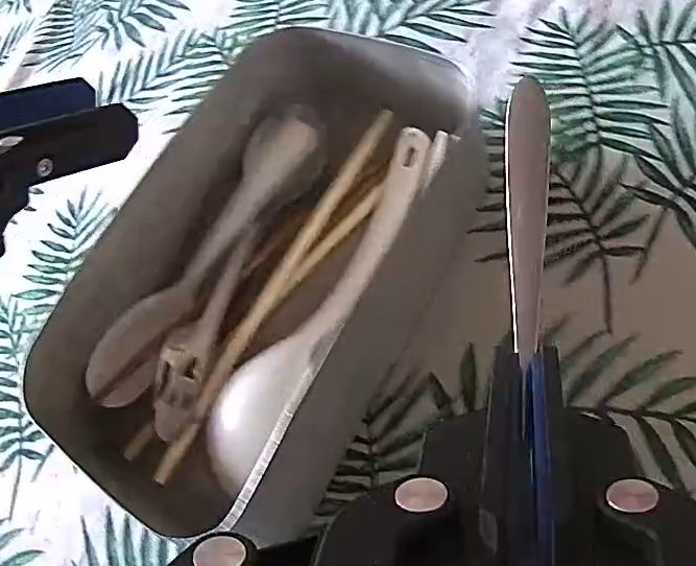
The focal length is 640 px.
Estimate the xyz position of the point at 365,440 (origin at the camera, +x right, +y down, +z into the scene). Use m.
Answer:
(0.005, 0.060, 0.242)

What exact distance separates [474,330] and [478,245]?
3.8cm

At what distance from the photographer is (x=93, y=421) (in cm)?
26.4

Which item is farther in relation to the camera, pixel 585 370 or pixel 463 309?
pixel 463 309

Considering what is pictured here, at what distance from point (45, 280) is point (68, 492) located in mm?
121

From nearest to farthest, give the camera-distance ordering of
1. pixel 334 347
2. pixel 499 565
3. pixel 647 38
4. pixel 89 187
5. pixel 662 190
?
pixel 499 565
pixel 334 347
pixel 662 190
pixel 647 38
pixel 89 187

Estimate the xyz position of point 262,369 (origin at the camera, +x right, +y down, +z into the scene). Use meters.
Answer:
(-0.033, 0.032, 0.242)

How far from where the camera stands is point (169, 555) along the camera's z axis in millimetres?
244

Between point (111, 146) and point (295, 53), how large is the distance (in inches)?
5.01

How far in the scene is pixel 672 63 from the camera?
27.7 centimetres

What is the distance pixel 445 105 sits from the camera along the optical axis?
0.26 metres

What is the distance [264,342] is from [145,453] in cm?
7.5

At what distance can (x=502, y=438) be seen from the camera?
94 mm

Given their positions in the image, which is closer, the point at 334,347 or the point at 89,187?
the point at 334,347

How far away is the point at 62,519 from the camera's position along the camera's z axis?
267 mm

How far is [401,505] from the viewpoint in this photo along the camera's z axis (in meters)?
0.08

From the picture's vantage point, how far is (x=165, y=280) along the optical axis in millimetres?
293
